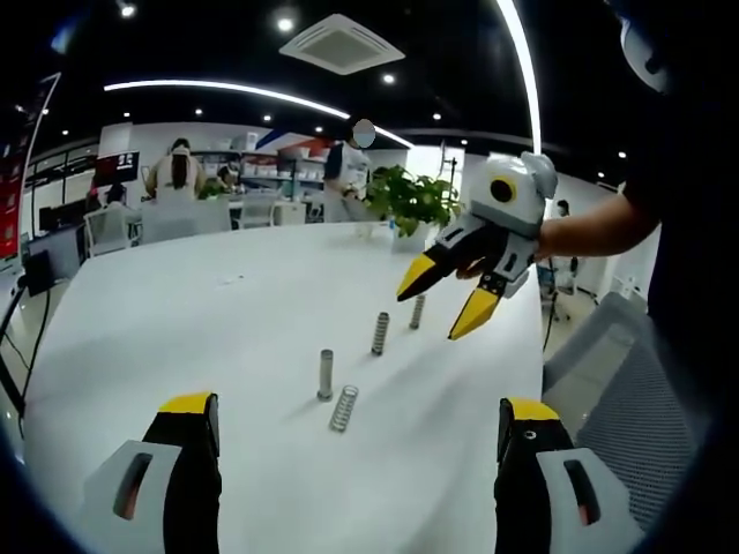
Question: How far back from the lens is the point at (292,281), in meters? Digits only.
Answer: 0.511

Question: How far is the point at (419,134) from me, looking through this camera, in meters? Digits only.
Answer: 4.658

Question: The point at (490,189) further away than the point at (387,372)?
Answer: no

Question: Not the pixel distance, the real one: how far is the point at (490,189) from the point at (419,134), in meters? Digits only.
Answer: 5.677

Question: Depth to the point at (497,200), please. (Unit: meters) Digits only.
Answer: 0.196

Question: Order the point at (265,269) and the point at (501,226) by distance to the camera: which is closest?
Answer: point at (501,226)

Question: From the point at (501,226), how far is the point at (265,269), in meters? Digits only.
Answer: 0.516

